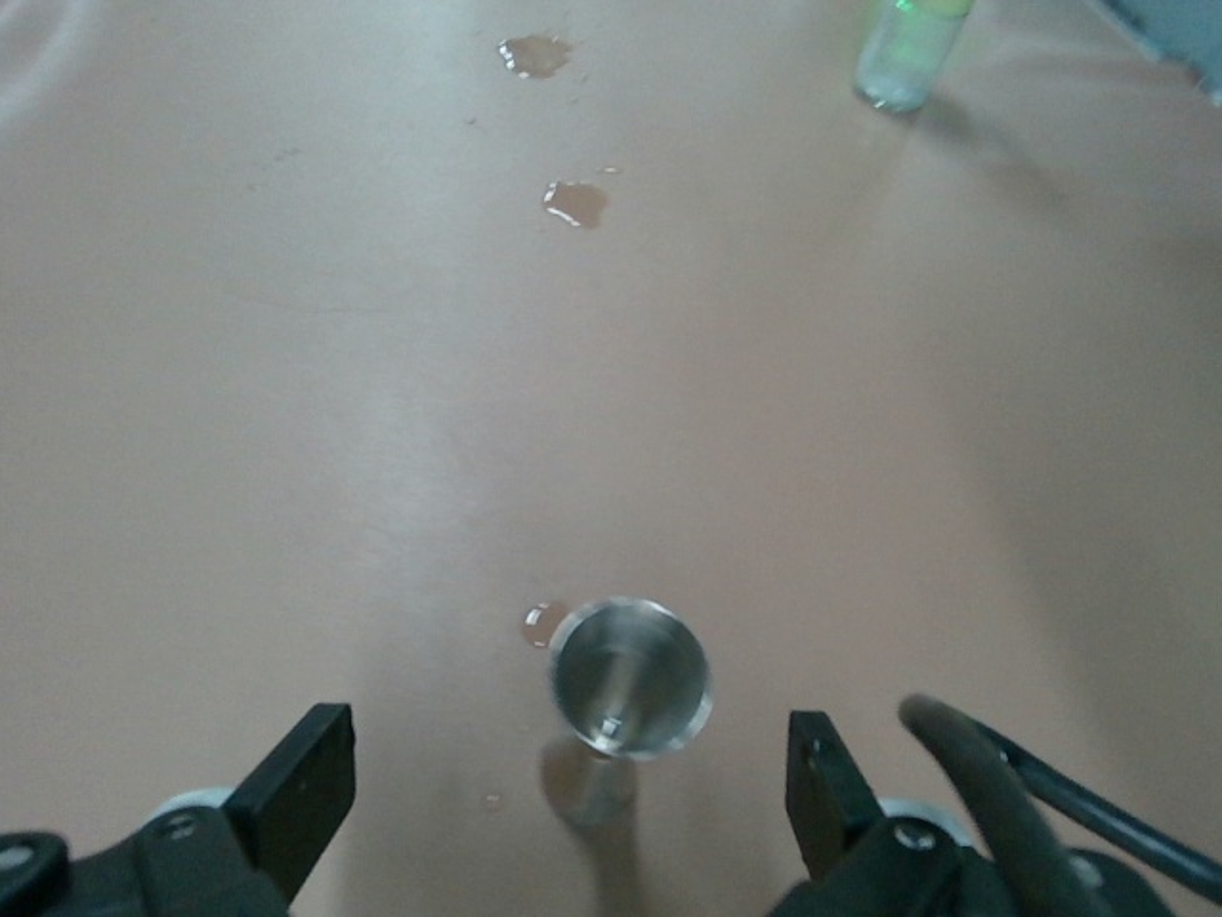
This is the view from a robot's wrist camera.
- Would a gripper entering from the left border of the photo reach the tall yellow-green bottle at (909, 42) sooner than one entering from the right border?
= no
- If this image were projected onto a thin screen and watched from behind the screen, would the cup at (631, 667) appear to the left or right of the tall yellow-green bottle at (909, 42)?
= right
